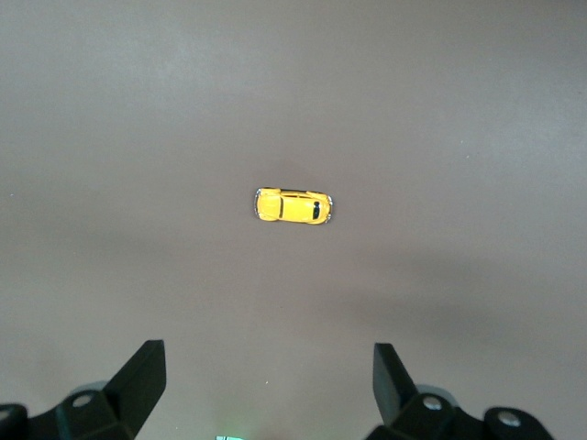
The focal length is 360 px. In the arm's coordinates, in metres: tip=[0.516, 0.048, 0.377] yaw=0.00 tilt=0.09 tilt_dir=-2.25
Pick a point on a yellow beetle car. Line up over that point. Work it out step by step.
Yellow beetle car: pixel (286, 205)
Going straight down, the gripper lands at: (300, 217)
Gap right in the image ≈ -0.019 m
Gap up in the image ≈ 0.017 m
Image right, in the arm's axes = (cos(yaw), sin(yaw)) = (cos(0.00), sin(0.00)) = (1.000, 0.000)
Image up, in the arm's axes = (-sin(yaw), cos(yaw)) = (0.000, 1.000)
Move = gap right × image right + gap up × image up = -0.019 × (1.000, 0.000) + 0.017 × (0.000, 1.000) = (-0.019, 0.017) m
New position = tip + move = (0.516, 0.048) + (-0.019, 0.017) = (0.497, 0.065) m
Distance to move = √((-0.019)² + 0.017²) = 0.025 m
Lined up before moving (within 0.02 m)? 0.025 ≥ 0.02, so no
